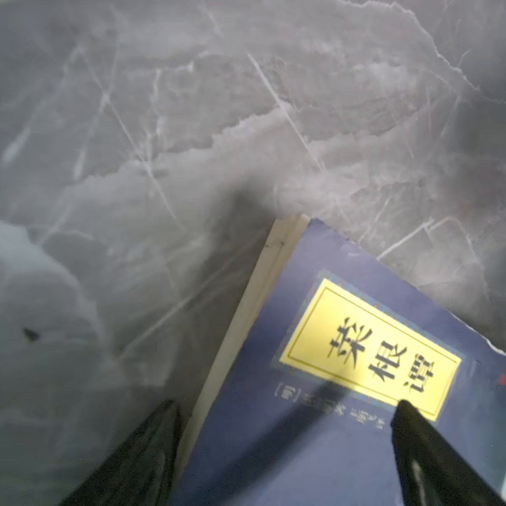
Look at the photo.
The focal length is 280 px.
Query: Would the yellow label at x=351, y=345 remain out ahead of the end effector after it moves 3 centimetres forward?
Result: no
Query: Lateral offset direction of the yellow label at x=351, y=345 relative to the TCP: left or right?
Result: The answer is right.
